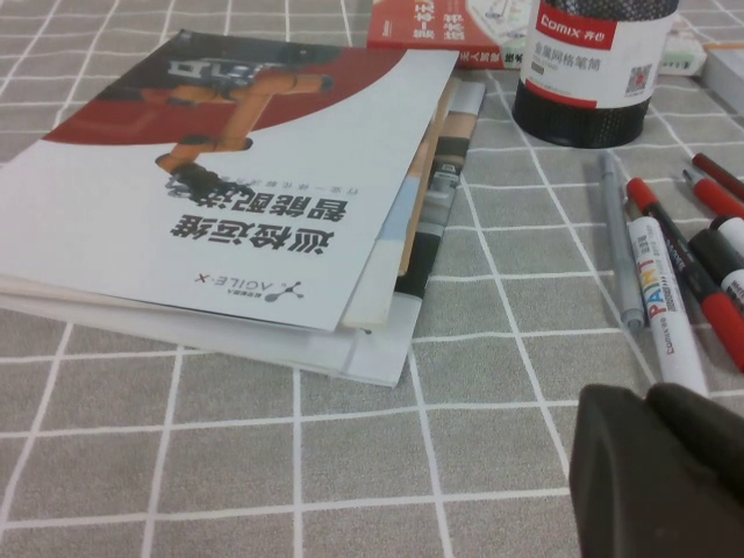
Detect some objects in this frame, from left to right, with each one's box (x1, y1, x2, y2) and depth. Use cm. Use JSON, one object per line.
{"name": "magazine", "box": [0, 30, 457, 331], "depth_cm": 37.2}
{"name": "magazine", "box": [0, 83, 485, 387], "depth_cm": 29.4}
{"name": "magazine", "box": [342, 78, 459, 329], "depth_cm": 29.1}
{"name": "magazine", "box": [345, 80, 485, 330], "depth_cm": 28.8}
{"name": "gray pen", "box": [599, 152, 645, 331], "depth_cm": 30.7}
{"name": "red and black pen", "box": [627, 178, 744, 372], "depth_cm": 30.6}
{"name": "white paint marker", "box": [629, 217, 709, 396], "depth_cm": 28.7}
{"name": "red and black pen", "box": [682, 169, 744, 219], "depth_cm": 38.3}
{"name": "red and black pen", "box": [692, 153, 744, 200], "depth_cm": 41.4}

